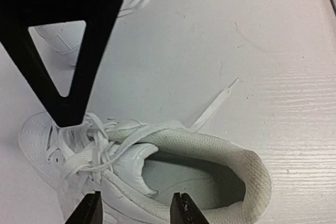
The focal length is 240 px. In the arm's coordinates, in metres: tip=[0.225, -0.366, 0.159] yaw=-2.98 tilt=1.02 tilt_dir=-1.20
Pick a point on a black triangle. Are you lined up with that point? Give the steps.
Black triangle: pixel (64, 70)
Going straight down, the gripper lands at: (171, 204)
Gap right in the image ≈ -0.171 m
Gap up in the image ≈ 0.193 m
Image right, in the arm's axes = (cos(yaw), sin(yaw)) = (cos(-2.98), sin(-2.98)) = (-0.987, -0.161)
Image up, in the arm's axes = (-sin(yaw), cos(yaw)) = (0.161, -0.987)
Move = gap right × image right + gap up × image up = -0.171 × (-0.987, -0.161) + 0.193 × (0.161, -0.987) = (0.200, -0.163) m
Goal = tip + move = (0.225, -0.366) + (0.200, -0.163) = (0.425, -0.529) m
Length of the move = √(0.200² + (-0.163)²) = 0.258 m
Lined up (within 0.02 m)? 0.258 ≥ 0.02, so no
